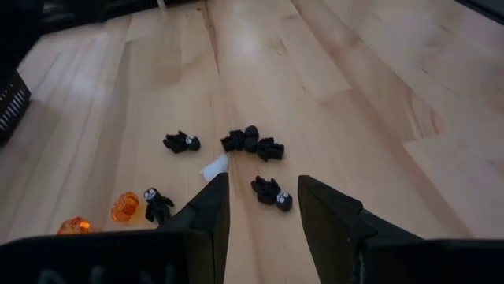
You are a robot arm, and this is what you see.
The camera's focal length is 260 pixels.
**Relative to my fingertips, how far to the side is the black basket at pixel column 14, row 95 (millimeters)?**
Left 297 mm

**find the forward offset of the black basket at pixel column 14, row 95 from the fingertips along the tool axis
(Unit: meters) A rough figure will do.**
About 0.21 m

